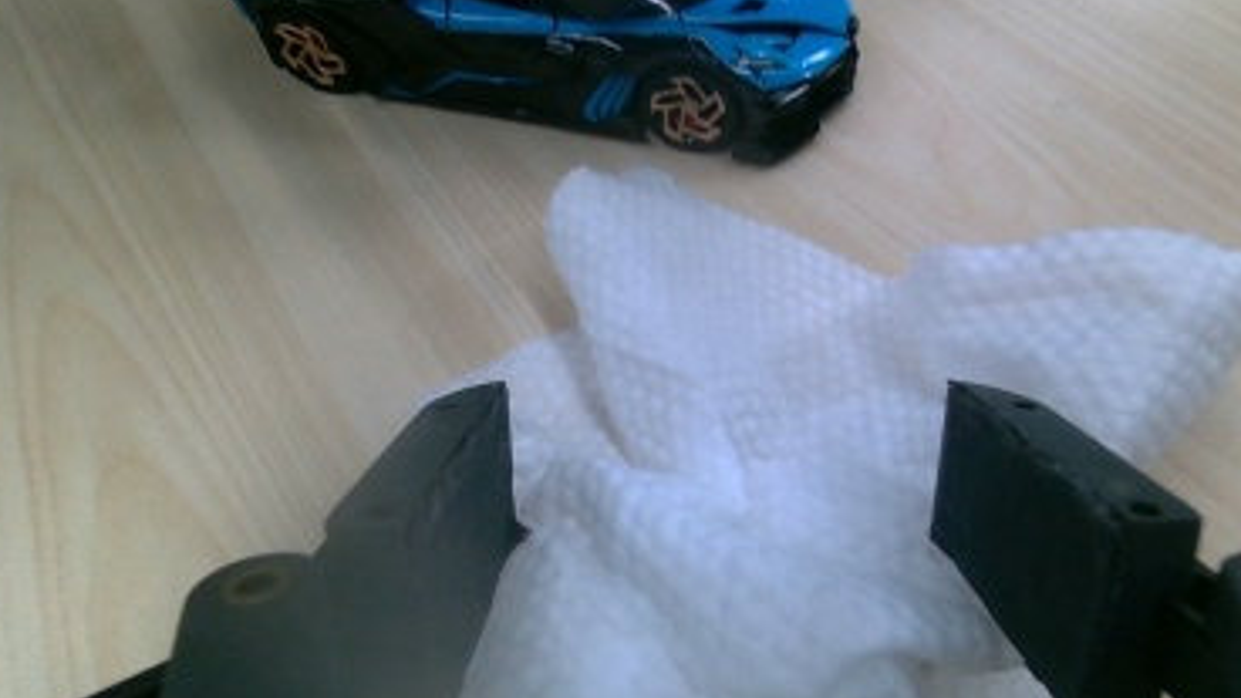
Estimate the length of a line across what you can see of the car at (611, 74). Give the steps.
Actual size ≈ 13.4 cm
Endpoints: (288, 74), (854, 74)
Size in the image = 854 - 288 = 566 px
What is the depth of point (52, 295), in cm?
14.9
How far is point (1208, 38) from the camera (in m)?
0.183
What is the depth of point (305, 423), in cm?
13.3
